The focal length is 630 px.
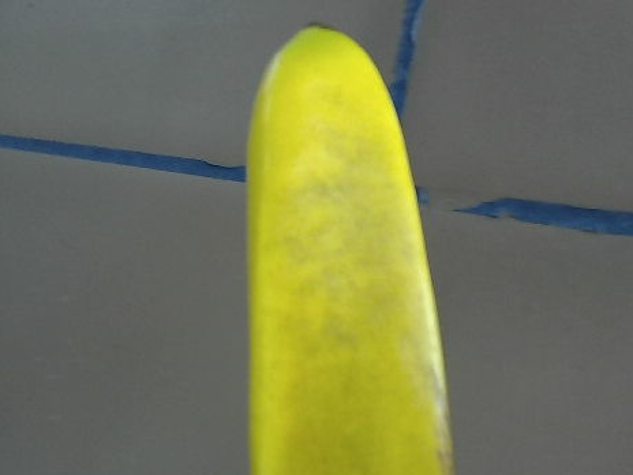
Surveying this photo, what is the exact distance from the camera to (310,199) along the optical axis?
0.124 m

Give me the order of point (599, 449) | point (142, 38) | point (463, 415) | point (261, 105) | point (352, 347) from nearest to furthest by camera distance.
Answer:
1. point (352, 347)
2. point (261, 105)
3. point (599, 449)
4. point (463, 415)
5. point (142, 38)

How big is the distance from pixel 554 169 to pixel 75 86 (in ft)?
1.068

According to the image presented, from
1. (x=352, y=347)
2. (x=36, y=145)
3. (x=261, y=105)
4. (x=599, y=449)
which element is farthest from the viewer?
(x=36, y=145)

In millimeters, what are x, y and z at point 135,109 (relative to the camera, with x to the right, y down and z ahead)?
(-118, -84, 405)

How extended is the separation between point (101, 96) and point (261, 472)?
1.194 feet

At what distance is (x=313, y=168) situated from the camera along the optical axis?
127 millimetres

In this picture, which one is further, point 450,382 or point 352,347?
point 450,382

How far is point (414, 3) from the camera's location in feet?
1.069

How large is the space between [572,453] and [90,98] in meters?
0.358

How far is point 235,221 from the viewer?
35.4 cm

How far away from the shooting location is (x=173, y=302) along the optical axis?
0.363 metres

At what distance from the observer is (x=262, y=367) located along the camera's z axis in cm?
12.0

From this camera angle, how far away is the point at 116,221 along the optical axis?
396 millimetres

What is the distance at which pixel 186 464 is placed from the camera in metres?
0.341

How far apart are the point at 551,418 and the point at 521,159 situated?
11.2 centimetres

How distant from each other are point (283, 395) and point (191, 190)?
0.891 feet

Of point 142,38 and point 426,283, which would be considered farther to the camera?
point 142,38

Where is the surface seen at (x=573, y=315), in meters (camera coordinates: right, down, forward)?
(0.106, 0.032, 0.268)

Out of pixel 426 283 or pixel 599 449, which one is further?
pixel 599 449

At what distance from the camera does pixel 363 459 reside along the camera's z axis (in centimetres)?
10.9

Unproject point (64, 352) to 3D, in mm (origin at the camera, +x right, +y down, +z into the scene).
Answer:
(-160, 73, 396)

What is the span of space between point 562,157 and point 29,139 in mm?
363
